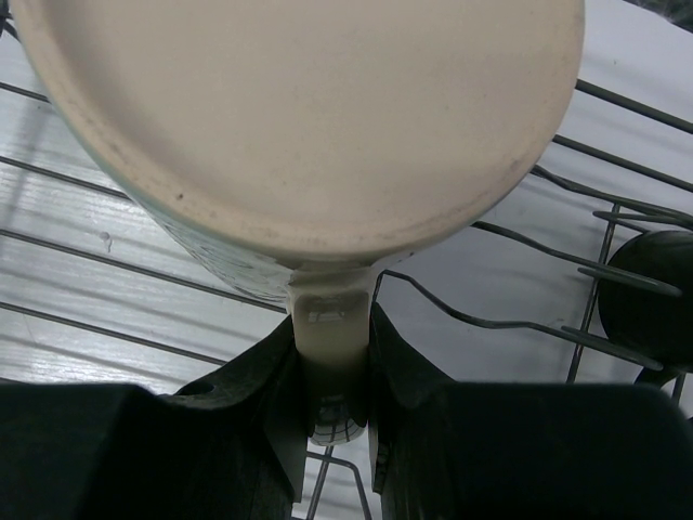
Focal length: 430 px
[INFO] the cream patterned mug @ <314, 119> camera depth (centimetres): 6.2
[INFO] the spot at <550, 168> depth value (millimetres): 235
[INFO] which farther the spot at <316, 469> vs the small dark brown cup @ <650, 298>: small dark brown cup @ <650, 298>
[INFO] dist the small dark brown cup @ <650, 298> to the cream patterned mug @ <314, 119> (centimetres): 19.2
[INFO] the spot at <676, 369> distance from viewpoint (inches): 7.6
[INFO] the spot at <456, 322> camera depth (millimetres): 228
